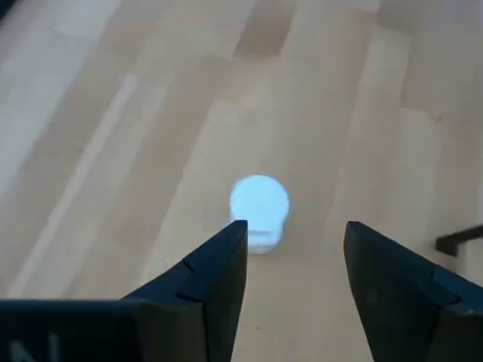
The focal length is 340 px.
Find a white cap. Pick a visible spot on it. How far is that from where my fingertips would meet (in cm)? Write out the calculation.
Where the fingertips would meet: at (298, 239), depth: about 11.0 cm
White cap: at (258, 198), depth: about 22.7 cm
Forward = object depth - fingertip depth = 22.7 - 11.0 = 11.7 cm
Right of the fingertips: about -1.6 cm
Down from the fingertips: about -0.7 cm
Distance = sqrt(forward^2 + right^2 + down^2) = sqrt(11.7^2 + (-1.6)^2 + (-0.7)^2) = 11.8 cm
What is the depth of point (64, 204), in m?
0.29
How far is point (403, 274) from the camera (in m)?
0.07
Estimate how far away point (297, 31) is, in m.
0.38
